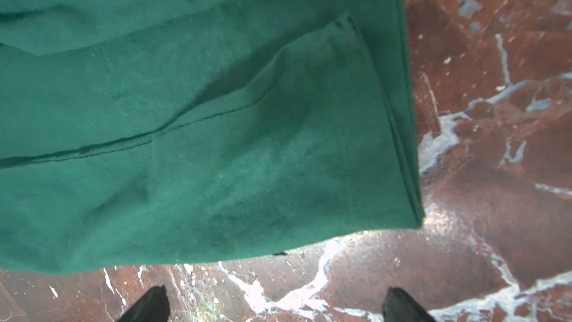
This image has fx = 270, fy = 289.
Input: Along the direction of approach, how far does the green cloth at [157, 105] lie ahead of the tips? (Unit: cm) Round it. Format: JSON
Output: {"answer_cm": 9}
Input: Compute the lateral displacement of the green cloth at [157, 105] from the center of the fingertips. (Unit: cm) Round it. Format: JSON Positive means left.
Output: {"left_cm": 7}
